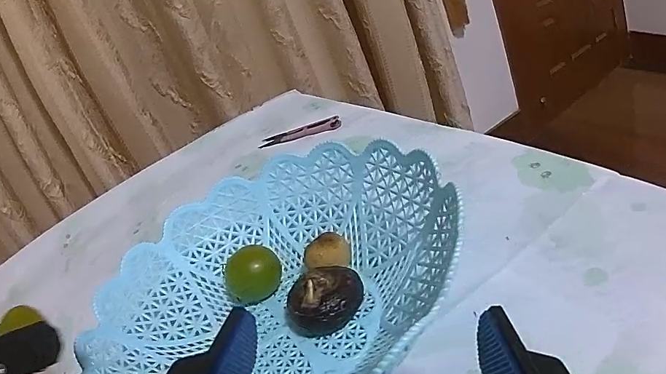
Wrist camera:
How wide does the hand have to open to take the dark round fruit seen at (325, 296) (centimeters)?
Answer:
4.0
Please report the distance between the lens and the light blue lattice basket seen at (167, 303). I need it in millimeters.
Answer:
260
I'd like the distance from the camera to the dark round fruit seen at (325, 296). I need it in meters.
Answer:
0.215
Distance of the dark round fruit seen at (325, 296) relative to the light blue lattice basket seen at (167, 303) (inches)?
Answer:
4.5
